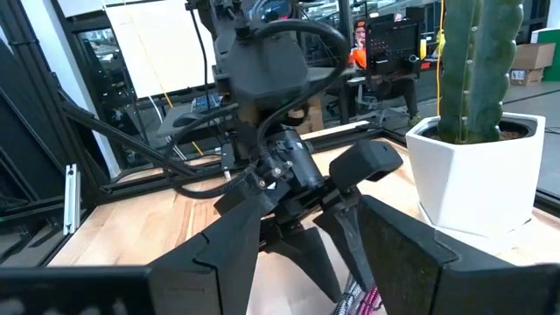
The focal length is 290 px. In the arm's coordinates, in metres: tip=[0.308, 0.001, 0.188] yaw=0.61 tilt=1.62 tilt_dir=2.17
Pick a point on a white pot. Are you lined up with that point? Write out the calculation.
White pot: pixel (472, 166)
Spot straight below the gripper: below the image
Error right in the image ≈ 0.177 m
Error up in the image ≈ 0.183 m
Image right, in the arm's axes = (cos(yaw), sin(yaw)) = (cos(0.61), sin(0.61)) = (0.820, 0.573)
Image up, in the arm's axes = (-sin(yaw), cos(yaw)) = (-0.573, 0.820)
Move = error right · image right + error up · image up = 0.177 · (0.820, 0.573) + 0.183 · (-0.573, 0.820) = (0.040, 0.251) m
Goal = tip + move = (0.308, 0.001) + (0.040, 0.251) = (0.348, 0.252) m
Distance to move = √(0.040² + 0.251²) = 0.254 m
Lined up (within 0.02 m)? 0.254 ≥ 0.02, so no
